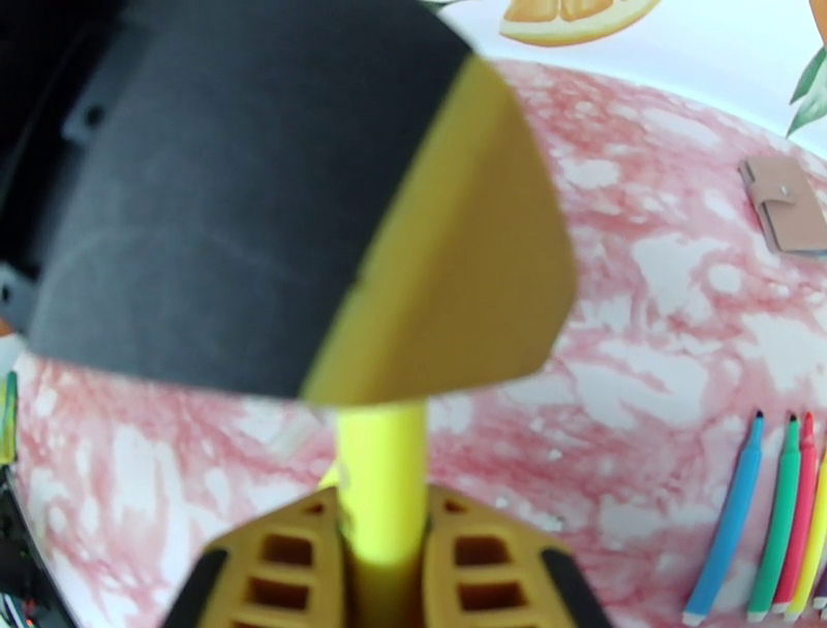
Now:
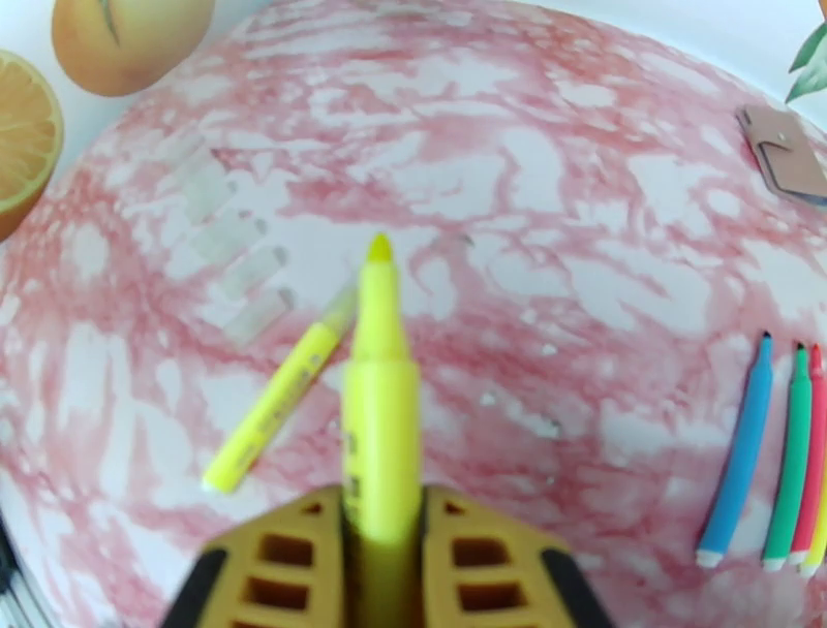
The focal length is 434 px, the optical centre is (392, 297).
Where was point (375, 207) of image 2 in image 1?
hidden
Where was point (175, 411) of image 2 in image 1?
[227, 516]
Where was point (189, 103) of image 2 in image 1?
hidden
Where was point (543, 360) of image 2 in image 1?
[549, 465]
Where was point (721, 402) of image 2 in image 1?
[711, 483]
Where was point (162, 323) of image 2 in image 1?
[205, 434]
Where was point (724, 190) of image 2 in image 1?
[725, 264]
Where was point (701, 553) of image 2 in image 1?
[686, 614]
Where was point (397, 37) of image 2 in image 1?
hidden
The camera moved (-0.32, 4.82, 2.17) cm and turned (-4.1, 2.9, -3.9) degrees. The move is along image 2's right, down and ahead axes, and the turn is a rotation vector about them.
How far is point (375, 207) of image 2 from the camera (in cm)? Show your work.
Same point in image 1: hidden, so can't triangulate
Depth by eye: about 25.0 cm
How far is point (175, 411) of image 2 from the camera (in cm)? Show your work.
Same point in image 1: (227, 516)
Lens distortion: too large to triangulate
Depth by eye: about 20.4 cm
